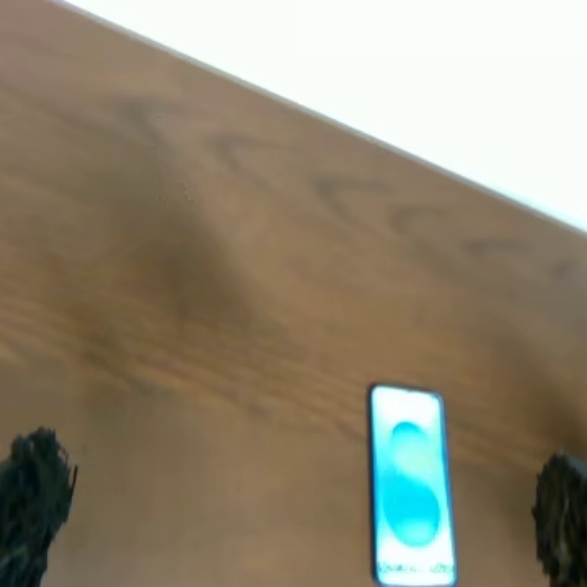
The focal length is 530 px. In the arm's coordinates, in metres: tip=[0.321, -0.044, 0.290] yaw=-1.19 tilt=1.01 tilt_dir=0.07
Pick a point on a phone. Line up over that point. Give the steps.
Phone: pixel (413, 543)
Going straight down, the gripper lands at: (92, 543)
Offset right in the picture ~ 0.243 m
Offset up in the picture ~ 0.006 m
Picture right, in the arm's axes = (cos(yaw), sin(yaw)) = (cos(-1.19), sin(-1.19)) = (0.372, -0.928)
Picture up, in the arm's axes = (-sin(yaw), cos(yaw)) = (0.928, 0.372)
Move = offset right * picture right + offset up * picture up = 0.243 * (0.372, -0.928) + 0.006 * (0.928, 0.372) = (0.096, -0.223) m
New position = tip + move = (0.321, -0.044) + (0.096, -0.223) = (0.417, -0.267) m
Distance to move = sqrt(0.096**2 + (-0.223)**2) = 0.243 m
Lined up already (within 0.02 m)? 0.243 >= 0.02, so no
